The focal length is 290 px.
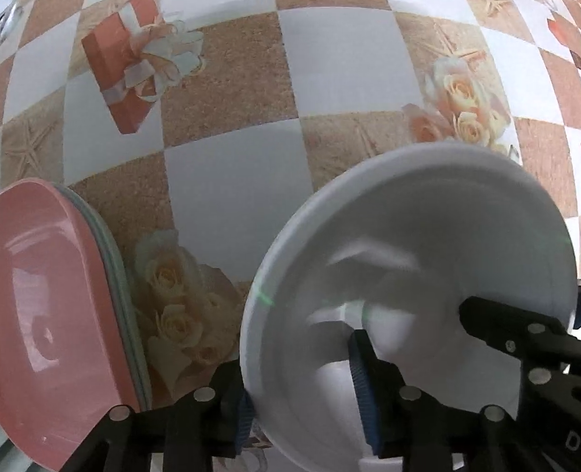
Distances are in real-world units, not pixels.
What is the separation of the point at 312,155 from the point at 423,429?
0.11m

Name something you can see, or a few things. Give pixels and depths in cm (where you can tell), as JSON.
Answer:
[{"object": "checkered cloth", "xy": [230, 99], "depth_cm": 11.5}, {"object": "pink plate", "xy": [41, 313]}, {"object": "white round plate", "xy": [418, 283], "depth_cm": 12.3}, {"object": "pale green plate", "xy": [113, 256]}]

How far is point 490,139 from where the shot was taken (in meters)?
0.12

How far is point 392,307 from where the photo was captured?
12.4 centimetres

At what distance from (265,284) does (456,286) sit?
96mm

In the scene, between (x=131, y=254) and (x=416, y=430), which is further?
(x=131, y=254)

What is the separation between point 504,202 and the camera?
90mm

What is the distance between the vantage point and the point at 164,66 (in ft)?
0.37

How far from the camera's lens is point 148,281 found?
11.5 centimetres

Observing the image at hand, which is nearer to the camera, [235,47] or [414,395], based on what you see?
[414,395]

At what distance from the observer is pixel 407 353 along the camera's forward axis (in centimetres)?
12.3

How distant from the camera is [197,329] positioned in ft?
0.39

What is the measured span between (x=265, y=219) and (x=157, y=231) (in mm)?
46

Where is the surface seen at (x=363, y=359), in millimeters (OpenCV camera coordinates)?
(26, 44, 95)

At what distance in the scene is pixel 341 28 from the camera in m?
0.12

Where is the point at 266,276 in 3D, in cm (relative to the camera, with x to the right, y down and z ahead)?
(-0.7, 1.2, 8.3)

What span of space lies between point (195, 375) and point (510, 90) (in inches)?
9.21
